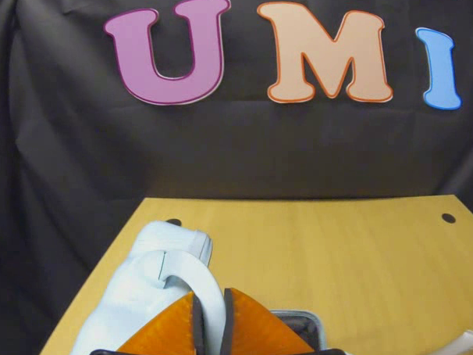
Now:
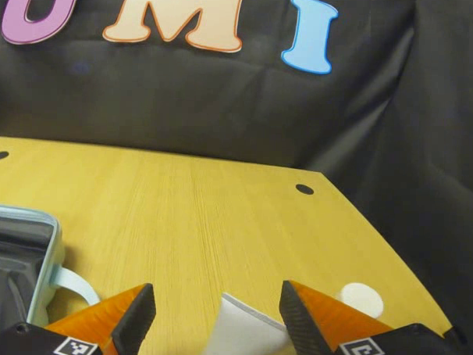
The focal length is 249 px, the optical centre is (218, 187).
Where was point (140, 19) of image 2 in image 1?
[301, 75]
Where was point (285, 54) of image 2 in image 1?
[426, 95]
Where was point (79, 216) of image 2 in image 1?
[303, 287]
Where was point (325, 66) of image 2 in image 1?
[457, 101]
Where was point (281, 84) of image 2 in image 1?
[426, 125]
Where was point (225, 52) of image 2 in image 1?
[381, 102]
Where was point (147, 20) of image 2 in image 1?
[308, 75]
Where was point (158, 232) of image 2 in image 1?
[370, 289]
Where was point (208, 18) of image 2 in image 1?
[360, 67]
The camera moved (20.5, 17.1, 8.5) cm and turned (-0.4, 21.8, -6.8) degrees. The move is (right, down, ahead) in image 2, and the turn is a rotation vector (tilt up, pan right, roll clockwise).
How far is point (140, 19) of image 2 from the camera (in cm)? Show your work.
In image 1: (301, 75)
Lens distortion: too large to triangulate
Estimated depth ~ 45.4 cm
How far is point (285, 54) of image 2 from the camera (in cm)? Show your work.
In image 1: (426, 95)
Lens distortion: too large to triangulate
Estimated depth ~ 56.3 cm
